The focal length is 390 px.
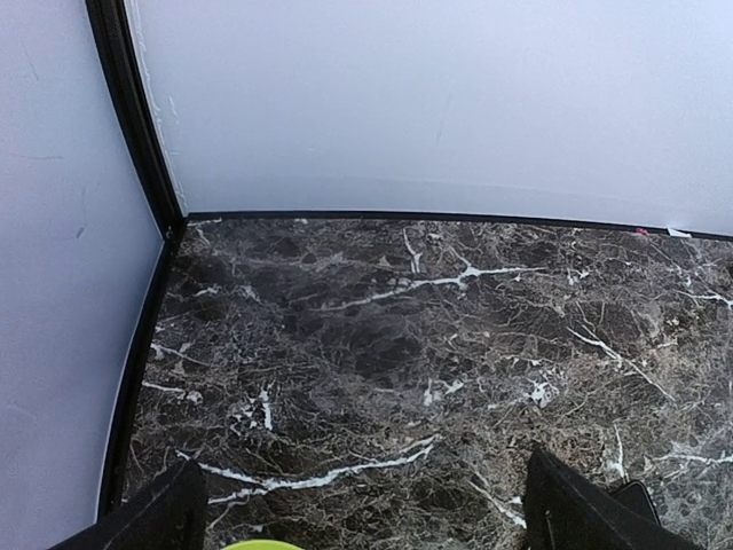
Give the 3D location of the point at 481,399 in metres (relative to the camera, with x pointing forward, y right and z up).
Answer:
(0.350, 0.119, -0.117)

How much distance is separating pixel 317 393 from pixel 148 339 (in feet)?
0.650

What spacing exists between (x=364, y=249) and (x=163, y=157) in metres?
0.280

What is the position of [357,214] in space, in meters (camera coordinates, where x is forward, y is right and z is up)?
(0.504, 0.001, 0.079)

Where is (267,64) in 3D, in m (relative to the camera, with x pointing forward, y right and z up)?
(0.365, -0.094, 0.222)

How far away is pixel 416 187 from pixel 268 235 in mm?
197

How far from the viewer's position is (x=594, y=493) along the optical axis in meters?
0.064

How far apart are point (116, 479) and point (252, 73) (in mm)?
437

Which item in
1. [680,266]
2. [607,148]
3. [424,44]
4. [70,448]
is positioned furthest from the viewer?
[680,266]

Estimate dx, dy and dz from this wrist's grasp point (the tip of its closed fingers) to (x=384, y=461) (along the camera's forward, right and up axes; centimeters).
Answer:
(21.9, 2.1, -10.4)

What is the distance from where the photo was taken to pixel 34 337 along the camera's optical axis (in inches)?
9.67

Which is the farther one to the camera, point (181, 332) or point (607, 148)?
point (607, 148)

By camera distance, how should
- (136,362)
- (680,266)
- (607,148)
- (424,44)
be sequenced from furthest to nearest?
(680,266) → (607,148) → (136,362) → (424,44)

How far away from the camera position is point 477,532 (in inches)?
10.67

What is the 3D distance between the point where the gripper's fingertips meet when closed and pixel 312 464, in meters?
0.242

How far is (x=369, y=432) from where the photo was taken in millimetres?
327

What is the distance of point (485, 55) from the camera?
360mm

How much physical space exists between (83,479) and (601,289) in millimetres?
628

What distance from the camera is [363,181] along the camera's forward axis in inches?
19.20

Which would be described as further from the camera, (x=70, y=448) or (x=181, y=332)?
(x=181, y=332)

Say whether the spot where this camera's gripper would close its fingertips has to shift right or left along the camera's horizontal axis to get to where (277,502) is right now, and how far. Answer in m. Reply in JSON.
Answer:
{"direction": "left", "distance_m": 0.068}

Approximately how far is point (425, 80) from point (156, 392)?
42.3cm

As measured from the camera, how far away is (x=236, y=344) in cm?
37.6

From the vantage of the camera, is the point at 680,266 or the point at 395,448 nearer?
the point at 395,448

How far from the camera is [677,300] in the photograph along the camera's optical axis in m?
0.435

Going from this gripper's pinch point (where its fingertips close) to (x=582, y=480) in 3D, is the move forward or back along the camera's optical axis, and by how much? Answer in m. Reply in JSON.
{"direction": "back", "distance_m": 0.022}

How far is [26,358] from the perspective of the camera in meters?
0.233
